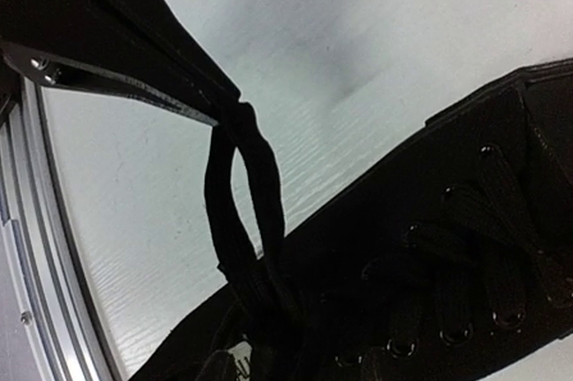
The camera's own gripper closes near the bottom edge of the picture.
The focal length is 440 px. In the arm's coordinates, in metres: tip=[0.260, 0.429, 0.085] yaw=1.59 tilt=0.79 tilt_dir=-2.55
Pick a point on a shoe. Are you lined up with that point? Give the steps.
Shoe: at (537, 201)
Going straight down, the gripper lands at: (362, 332)
Offset right in the picture ≈ 0.052 m
Offset up in the picture ≈ 0.037 m
Picture right, in the arm's axes = (cos(yaw), sin(yaw)) = (cos(1.59), sin(1.59)) = (-0.019, 1.000)
Picture up, in the arm's axes = (-sin(yaw), cos(yaw)) = (-1.000, -0.019)
Move = offset right × picture right + offset up × picture up = 0.052 × (-0.019, 1.000) + 0.037 × (-1.000, -0.019) = (-0.038, 0.051) m
Target = tip + move = (0.260, 0.429) + (-0.038, 0.051) = (0.222, 0.480) m
Length of the move = √((-0.038)² + 0.051²) = 0.064 m
Lined up (within 0.02 m)? 0.064 ≥ 0.02, so no
